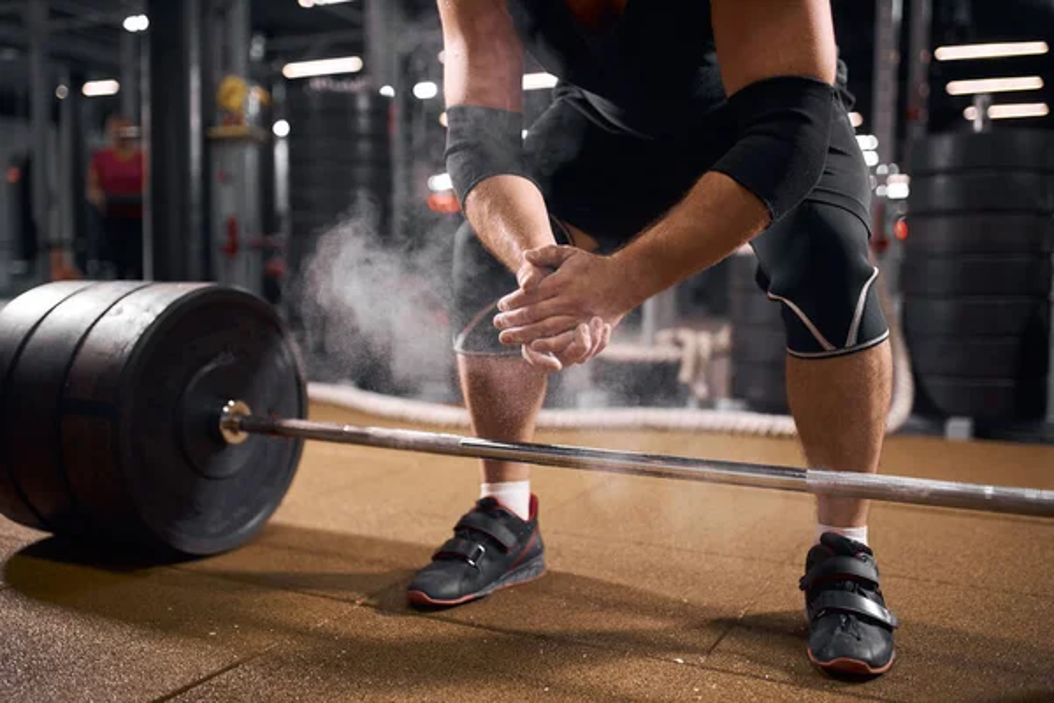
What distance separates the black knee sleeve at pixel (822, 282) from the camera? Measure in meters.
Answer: 2.097 meters
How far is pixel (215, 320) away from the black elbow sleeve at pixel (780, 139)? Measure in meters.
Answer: 1.173 meters
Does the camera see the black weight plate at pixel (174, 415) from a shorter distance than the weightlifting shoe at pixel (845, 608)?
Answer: no
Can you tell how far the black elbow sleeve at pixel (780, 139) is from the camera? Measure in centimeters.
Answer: 192.3 centimeters
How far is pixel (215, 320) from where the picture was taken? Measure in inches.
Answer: 102.7 inches
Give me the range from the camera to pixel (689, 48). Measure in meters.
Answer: 2.128 meters
